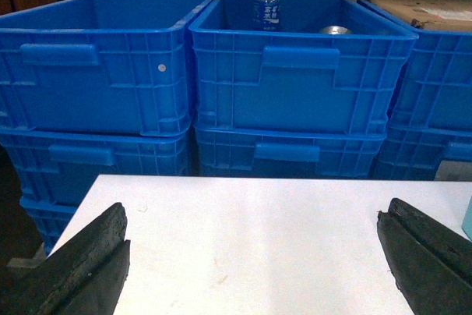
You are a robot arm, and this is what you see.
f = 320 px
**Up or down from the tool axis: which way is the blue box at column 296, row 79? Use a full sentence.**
To aim directly at the blue box at column 296, row 79, the end effector must shift, in its own frame, down.

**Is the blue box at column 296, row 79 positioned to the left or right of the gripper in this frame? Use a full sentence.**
Relative to the gripper, the blue box at column 296, row 79 is on the right.

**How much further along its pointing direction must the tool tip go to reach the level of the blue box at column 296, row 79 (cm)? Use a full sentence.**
In the pointing direction, the distance still to close between the jaws and the blue box at column 296, row 79 is 36.1 cm.

